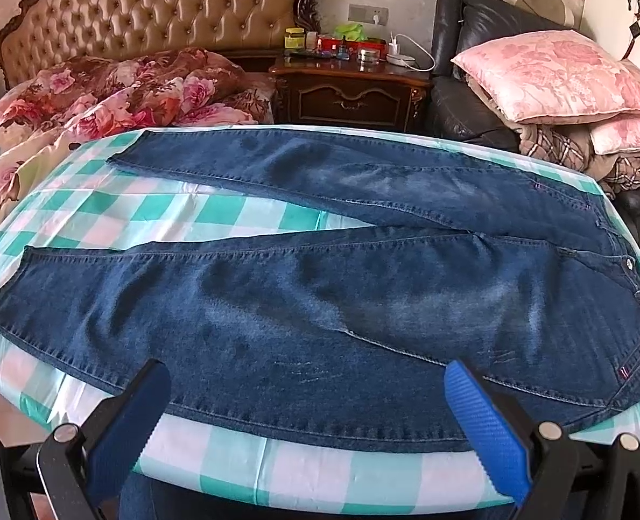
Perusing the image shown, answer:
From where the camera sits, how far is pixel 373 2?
3.807 feet

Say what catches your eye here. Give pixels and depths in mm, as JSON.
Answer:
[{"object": "dark nightstand", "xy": [348, 93], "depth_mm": 1089}, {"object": "table", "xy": [289, 475], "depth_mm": 215}]

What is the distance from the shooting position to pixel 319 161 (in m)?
0.515

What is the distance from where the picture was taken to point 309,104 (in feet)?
3.693

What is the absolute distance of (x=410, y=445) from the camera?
22.5 cm

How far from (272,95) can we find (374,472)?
1.279 m

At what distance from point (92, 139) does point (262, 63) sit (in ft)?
2.999

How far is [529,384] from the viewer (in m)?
0.254

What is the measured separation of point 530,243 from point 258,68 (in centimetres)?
140.4

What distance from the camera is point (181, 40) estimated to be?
1248mm

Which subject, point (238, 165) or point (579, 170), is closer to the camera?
point (238, 165)

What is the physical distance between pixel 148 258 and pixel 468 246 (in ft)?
1.252

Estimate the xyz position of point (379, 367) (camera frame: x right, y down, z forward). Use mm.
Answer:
(51, 92, 273)

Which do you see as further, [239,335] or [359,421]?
[239,335]

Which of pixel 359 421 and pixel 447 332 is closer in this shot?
pixel 359 421

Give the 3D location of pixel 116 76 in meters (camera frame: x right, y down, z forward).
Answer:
(-0.833, -0.774, 1.037)

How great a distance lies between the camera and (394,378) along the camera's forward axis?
0.873 feet

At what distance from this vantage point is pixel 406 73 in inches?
42.92
